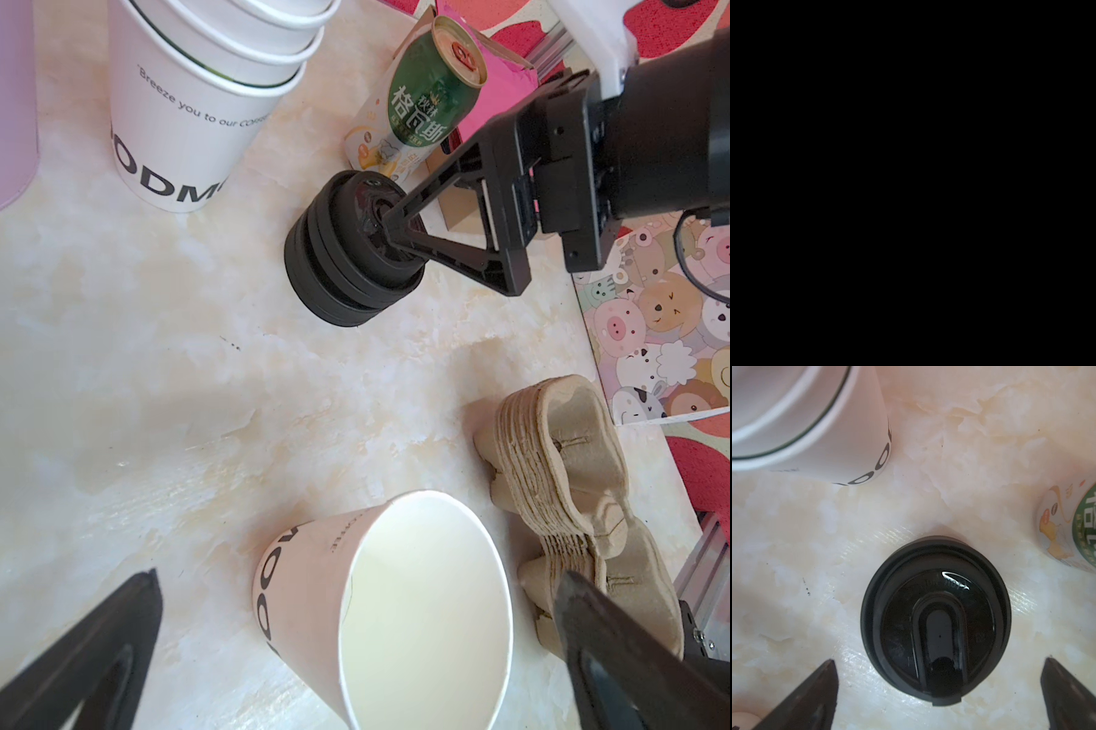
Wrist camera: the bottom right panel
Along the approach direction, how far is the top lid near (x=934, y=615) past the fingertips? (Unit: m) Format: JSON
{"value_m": 0.033}
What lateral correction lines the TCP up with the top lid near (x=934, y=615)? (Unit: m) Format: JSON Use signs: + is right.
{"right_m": -0.001}
